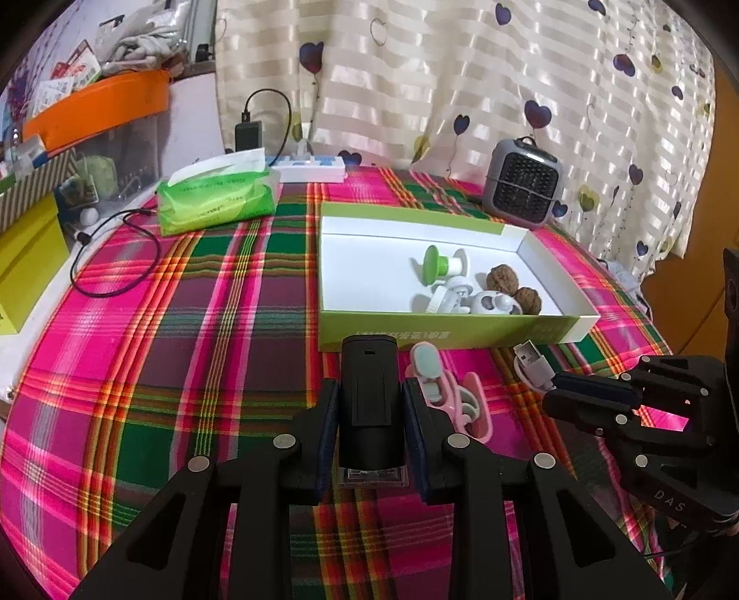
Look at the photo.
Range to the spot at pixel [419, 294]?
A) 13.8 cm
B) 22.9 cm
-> B
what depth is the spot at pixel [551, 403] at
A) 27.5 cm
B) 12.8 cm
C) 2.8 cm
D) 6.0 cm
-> B
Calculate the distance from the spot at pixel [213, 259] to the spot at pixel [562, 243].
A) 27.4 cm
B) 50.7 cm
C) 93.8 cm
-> B
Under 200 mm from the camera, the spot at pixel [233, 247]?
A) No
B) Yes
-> A
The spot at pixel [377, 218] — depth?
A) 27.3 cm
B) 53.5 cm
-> A
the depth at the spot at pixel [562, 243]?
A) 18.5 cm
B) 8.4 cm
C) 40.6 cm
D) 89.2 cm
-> C
